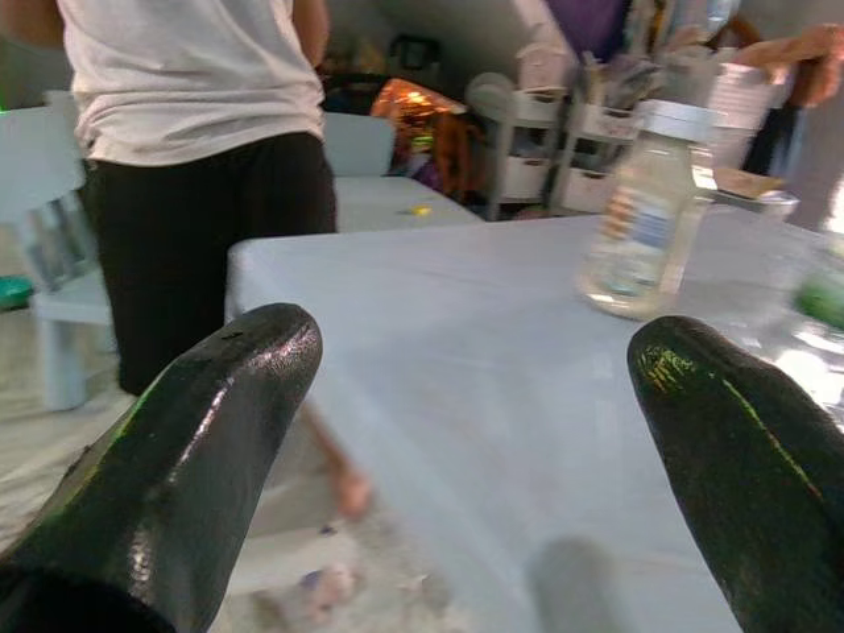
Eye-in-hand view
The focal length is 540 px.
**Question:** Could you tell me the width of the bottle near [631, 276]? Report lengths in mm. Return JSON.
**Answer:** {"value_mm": 54}

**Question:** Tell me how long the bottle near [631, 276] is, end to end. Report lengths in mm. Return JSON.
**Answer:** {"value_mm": 132}

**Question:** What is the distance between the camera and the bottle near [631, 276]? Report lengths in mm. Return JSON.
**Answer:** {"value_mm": 348}

